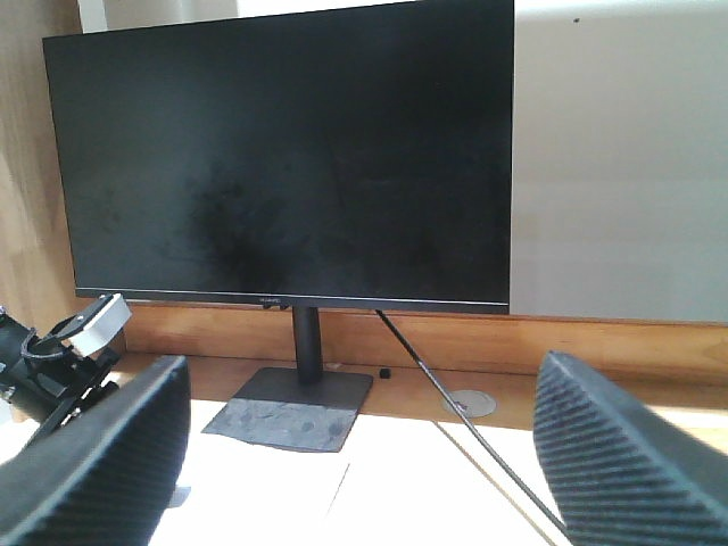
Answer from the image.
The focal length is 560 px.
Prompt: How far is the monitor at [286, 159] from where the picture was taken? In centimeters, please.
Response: ~62.3 cm

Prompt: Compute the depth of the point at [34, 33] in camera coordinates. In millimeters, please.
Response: ~726 mm

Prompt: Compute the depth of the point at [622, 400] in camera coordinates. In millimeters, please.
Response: ~96 mm

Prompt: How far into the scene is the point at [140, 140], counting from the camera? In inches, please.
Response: ~26.0 in

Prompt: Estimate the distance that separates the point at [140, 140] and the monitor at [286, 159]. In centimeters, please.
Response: ~18.2 cm

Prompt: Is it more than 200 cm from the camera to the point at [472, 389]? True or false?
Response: False

